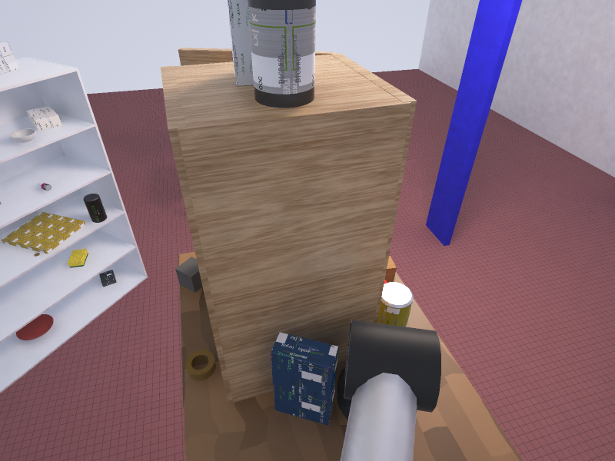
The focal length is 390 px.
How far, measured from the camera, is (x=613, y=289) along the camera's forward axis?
82.23 inches

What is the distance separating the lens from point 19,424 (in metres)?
1.492

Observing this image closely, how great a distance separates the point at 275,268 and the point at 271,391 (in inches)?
11.63

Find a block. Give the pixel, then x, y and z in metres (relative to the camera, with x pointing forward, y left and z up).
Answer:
[189, 275], at (0.864, 0.262, -0.100)

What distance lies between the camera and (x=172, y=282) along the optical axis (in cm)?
210.3

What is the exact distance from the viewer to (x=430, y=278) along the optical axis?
7.029 ft

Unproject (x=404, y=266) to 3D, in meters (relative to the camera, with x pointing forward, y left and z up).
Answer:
(2.220, -0.554, -0.204)

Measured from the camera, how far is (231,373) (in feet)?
2.072

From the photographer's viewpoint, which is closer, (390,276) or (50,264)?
(390,276)

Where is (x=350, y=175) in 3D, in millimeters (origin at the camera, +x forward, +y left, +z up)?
(476, -52, 67)

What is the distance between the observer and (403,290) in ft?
2.405

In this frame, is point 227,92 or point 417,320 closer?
point 227,92

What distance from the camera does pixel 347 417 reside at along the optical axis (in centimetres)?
65.5

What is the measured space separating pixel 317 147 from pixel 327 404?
40.8 cm

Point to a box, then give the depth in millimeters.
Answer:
[304, 377], 586 millimeters

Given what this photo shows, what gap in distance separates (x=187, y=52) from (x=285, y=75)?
1.040 ft

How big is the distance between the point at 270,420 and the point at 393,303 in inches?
11.61

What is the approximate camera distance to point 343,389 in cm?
66.7

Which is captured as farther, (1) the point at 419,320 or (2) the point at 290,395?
(1) the point at 419,320
